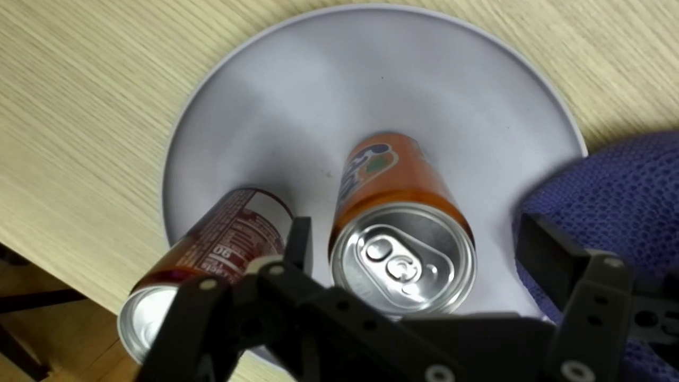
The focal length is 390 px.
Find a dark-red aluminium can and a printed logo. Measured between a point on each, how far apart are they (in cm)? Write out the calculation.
Dark-red aluminium can: pixel (212, 251), depth ≈ 17.8 cm
Printed logo: pixel (371, 164), depth ≈ 17.7 cm
Gap in the image plane ≈ 8.3 cm
Depth gap = 17.8 − 17.7 = 0.1 cm
Total distance = √(gap in the image plane² + depth gap²) = √(8.3² + 0.1²) = 8.3 cm
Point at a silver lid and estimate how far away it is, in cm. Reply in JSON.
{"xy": [403, 260], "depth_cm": 14.2}
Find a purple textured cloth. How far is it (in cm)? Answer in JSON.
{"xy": [626, 191], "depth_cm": 20.5}
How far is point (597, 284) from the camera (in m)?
0.10
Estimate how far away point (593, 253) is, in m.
0.12
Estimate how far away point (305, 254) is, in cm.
12.8
